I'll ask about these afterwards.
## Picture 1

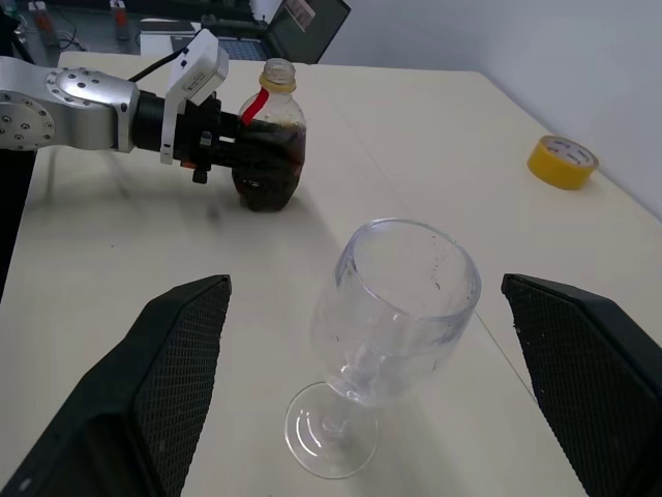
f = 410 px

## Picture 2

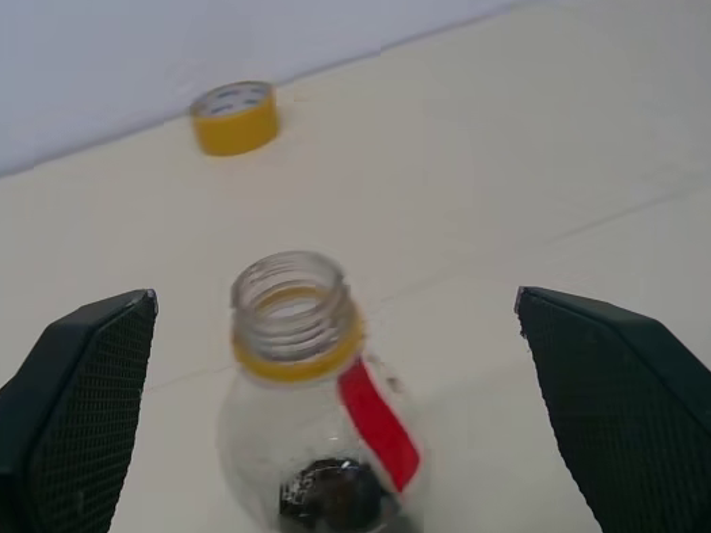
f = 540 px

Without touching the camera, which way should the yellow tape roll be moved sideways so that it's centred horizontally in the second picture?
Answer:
right
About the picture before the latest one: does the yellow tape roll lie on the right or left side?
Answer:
right
